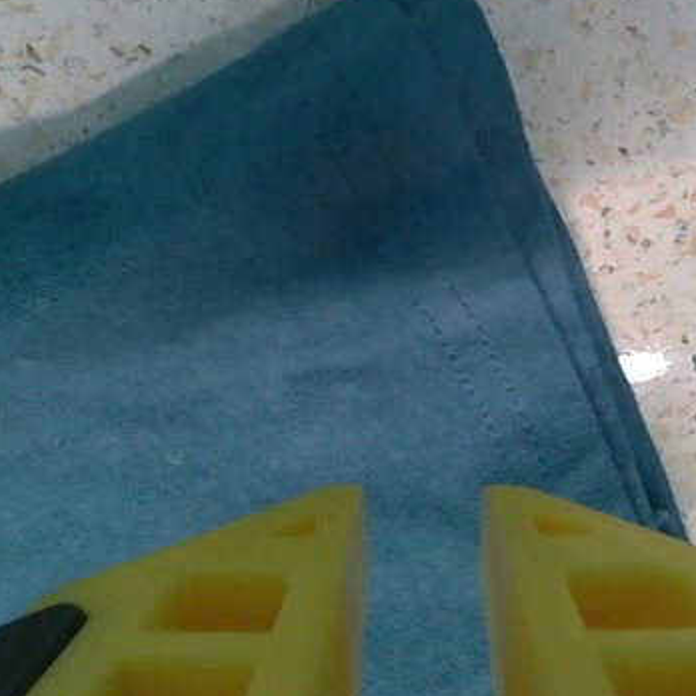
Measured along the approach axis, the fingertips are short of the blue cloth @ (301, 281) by 4.2 centimetres.
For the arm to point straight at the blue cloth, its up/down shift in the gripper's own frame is 0.9 centimetres up.
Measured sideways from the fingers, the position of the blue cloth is 2.0 centimetres left.
